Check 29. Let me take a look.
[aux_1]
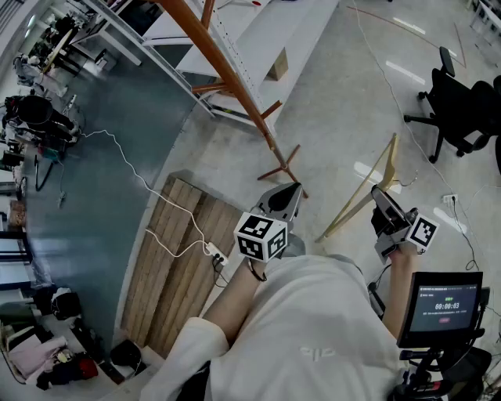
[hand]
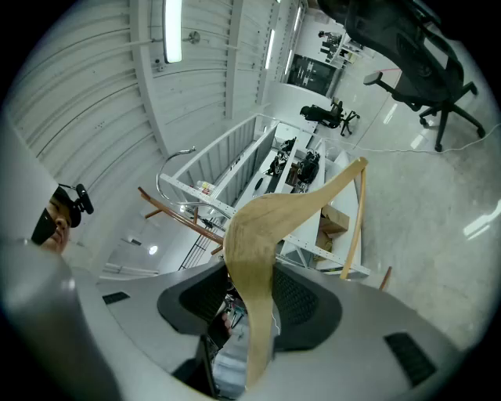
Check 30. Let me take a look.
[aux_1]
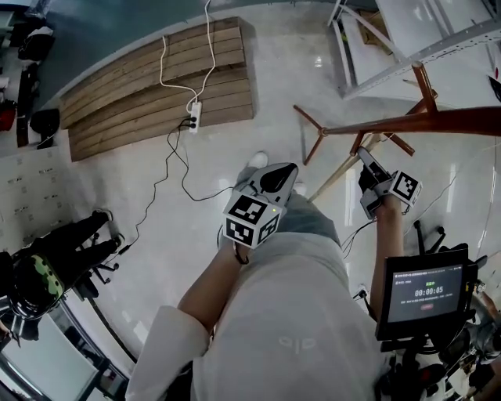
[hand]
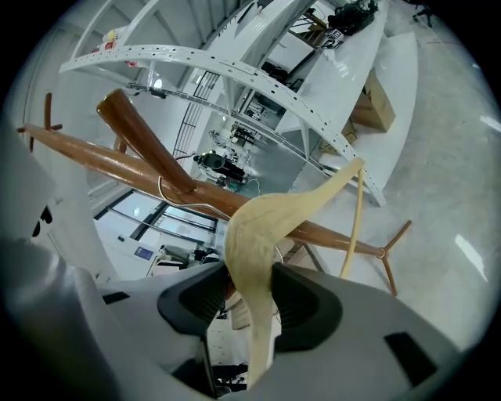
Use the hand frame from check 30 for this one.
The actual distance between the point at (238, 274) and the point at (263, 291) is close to 3.2 centimetres.
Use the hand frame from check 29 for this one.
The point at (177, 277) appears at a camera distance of 6.1 centimetres.
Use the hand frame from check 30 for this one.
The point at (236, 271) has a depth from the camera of 9.8 centimetres.
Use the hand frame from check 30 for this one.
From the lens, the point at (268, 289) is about 10.1 centimetres away.
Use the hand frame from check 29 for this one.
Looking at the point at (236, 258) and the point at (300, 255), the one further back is the point at (300, 255).
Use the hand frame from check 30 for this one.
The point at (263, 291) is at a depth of 10.1 centimetres.
